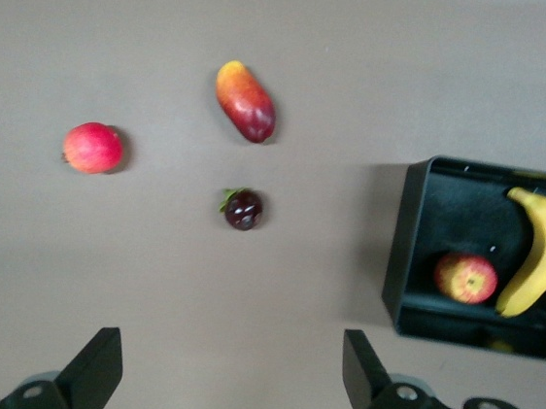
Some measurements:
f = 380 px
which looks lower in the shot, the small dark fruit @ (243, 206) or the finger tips the finger tips
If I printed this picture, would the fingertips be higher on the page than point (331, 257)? no
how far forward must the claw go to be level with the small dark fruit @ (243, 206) approx. 0.380 metres
